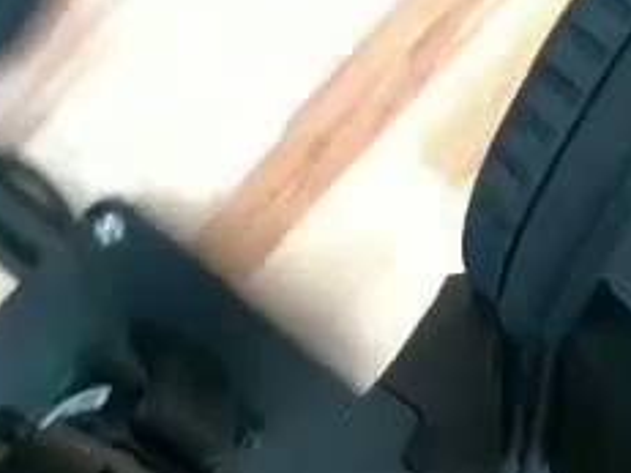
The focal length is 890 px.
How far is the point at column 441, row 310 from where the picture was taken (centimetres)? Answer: 9.3 centimetres
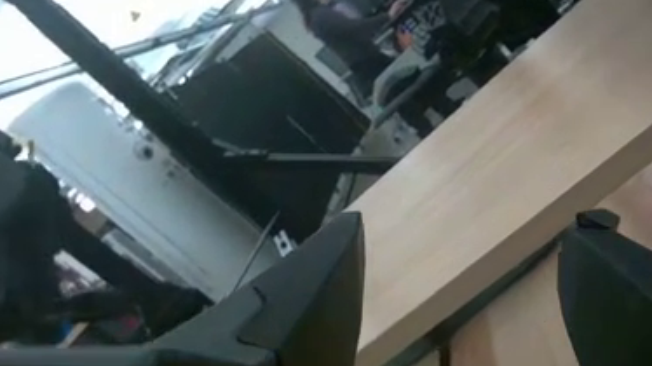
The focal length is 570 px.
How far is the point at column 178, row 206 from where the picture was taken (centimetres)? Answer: 366.5 centimetres
